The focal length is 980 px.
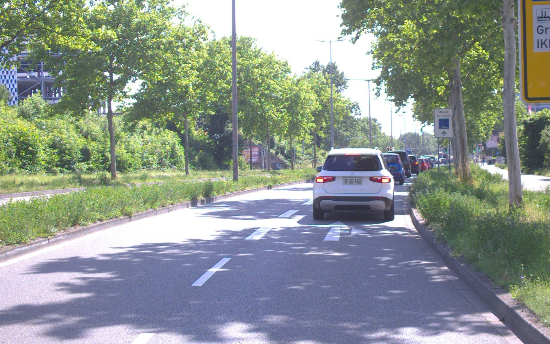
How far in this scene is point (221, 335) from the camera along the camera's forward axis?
27.7 ft

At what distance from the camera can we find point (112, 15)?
48.3m

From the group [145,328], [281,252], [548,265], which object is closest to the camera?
[145,328]

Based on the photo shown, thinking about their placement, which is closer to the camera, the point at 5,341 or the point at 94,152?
the point at 5,341

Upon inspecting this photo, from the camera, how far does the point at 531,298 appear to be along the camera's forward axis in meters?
8.91

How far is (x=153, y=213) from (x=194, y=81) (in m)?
30.8

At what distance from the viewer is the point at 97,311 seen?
957 centimetres

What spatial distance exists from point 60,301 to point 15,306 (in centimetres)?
53

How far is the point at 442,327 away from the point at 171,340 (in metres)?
2.52

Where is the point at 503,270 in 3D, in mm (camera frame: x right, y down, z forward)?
(2586, 1138, 11015)

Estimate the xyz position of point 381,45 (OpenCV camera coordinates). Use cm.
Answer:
(567, -640, 5126)

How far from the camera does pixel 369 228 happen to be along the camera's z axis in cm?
2041

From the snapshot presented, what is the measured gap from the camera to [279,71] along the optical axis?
7901 centimetres

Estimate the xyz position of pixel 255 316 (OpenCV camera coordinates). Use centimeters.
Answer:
(-17, 141, 946)

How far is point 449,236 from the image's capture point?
15.6 m

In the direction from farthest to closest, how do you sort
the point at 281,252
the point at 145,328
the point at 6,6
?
the point at 6,6 → the point at 281,252 → the point at 145,328

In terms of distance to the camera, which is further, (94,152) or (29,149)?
(94,152)

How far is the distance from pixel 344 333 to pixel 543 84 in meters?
6.90

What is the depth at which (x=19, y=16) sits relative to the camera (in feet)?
116

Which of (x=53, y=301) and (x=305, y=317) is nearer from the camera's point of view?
(x=305, y=317)

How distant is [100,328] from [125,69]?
142ft

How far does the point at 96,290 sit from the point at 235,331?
300 centimetres

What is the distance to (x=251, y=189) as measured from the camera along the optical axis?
36747 mm
